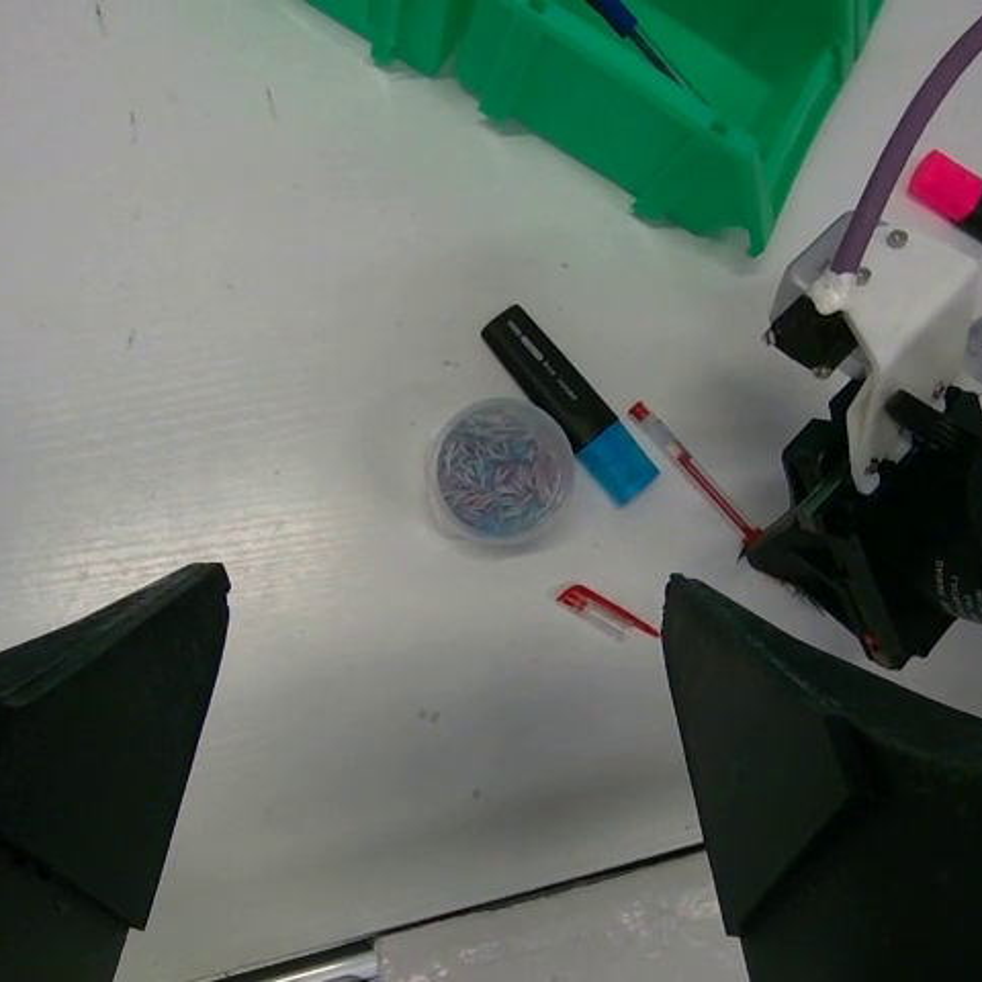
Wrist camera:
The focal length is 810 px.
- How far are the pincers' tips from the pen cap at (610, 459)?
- About 233 mm.
